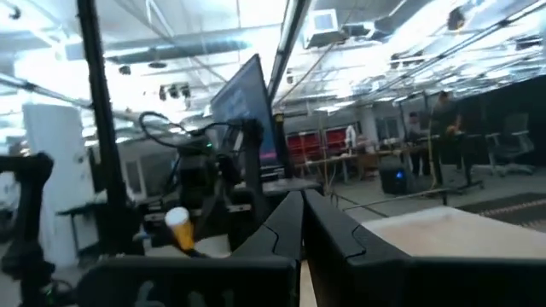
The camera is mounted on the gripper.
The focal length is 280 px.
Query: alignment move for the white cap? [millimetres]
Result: About 136 millimetres to the left and 138 millimetres down.
